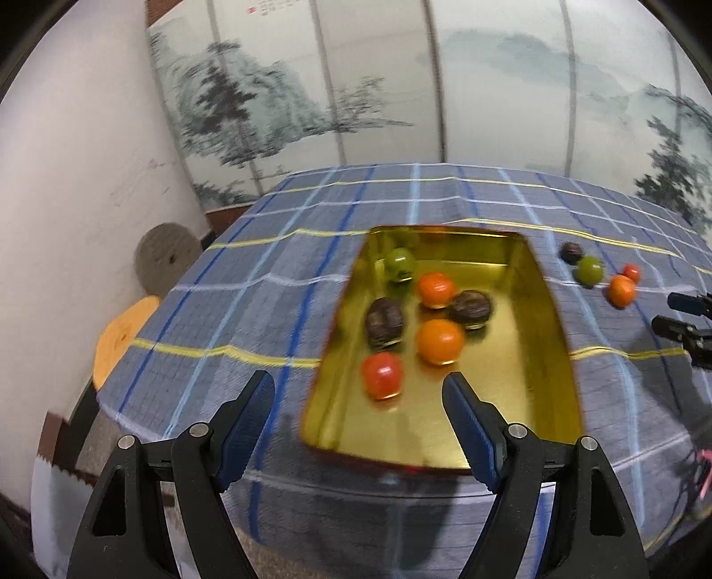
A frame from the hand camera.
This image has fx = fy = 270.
- the point at (184, 202)-the desk at (249, 285) closer to camera: The desk at (249, 285)
- lens-to-point at (386, 336) distance: 224 mm
- depth at the point at (342, 241): 373 mm
- farther target (the point at (498, 342), the point at (539, 415)): The point at (498, 342)
- depth at the point at (361, 169): 612 mm
